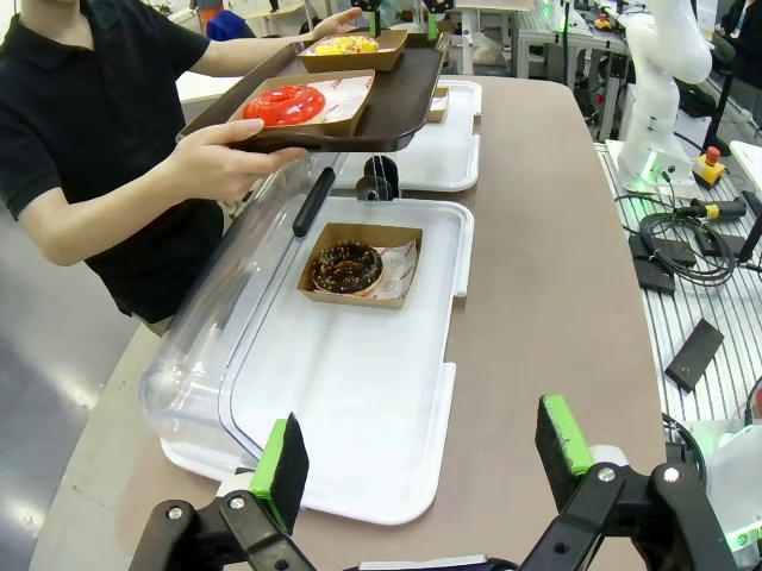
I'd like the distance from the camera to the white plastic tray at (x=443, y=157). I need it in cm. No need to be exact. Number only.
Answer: 75
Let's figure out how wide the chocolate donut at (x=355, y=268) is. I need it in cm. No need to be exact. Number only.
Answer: 9
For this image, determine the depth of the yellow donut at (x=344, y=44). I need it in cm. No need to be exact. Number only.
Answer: 56
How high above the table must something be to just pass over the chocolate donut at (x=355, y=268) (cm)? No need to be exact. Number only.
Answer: 3
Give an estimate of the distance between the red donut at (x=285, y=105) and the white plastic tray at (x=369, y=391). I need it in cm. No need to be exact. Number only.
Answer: 33
